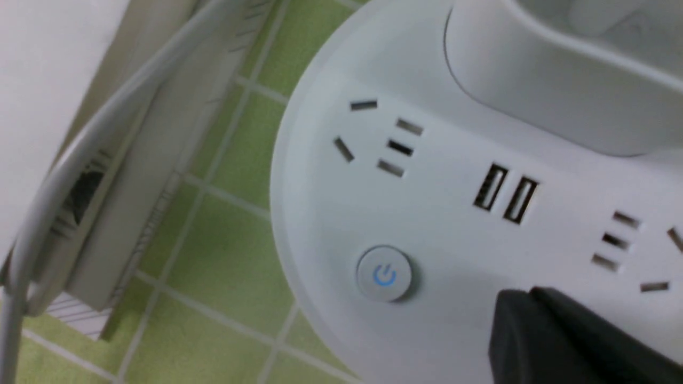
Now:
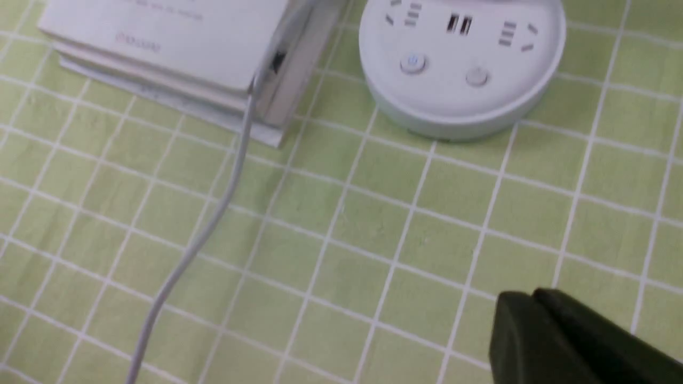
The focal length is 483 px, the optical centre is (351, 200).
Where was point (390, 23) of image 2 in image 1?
[346, 158]
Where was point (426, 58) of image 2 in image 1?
[417, 272]
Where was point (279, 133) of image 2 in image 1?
[102, 315]
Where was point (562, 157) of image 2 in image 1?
out of view
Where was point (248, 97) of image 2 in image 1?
[3, 291]
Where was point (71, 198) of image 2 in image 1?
out of view
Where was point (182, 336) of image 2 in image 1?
out of view
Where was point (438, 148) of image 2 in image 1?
out of view
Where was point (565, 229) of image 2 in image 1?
out of view
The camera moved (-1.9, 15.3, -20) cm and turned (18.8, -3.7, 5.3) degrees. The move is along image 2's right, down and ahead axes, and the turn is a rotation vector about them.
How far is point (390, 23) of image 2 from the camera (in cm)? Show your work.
Match in image 1: (346, 158)
Lens distortion: small
Corrected for the turn = (346, 158) rotated by (-18.8, 3.7, -5.3) degrees = (381, 318)
Parallax in y = 318 - 23 = 295 px
Pixels from centre = 318 - 200 = 118 px
Depth = (focal length · move down - pixels from centre · move ahead) / parallax = (483 · 15.3 - 118 · (-20)) / 295 = (7389.9 - (-2360)) / 295 = 9749.9 / 295 = 33.1 cm
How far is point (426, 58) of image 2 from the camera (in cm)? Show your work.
Match in image 1: (417, 272)
Lens distortion: small
Corrected for the turn = (417, 272) rotated by (-18.8, 3.7, -5.3) degrees = (474, 442)
Parallax in y = 442 - 58 = 384 px
Pixels from centre = 442 - 200 = 242 px
Depth = (focal length · move down - pixels from centre · move ahead) / parallax = (483 · 15.3 - 242 · (-20)) / 384 = (7389.9 - (-4840)) / 384 = 12229.9 / 384 = 31.8 cm
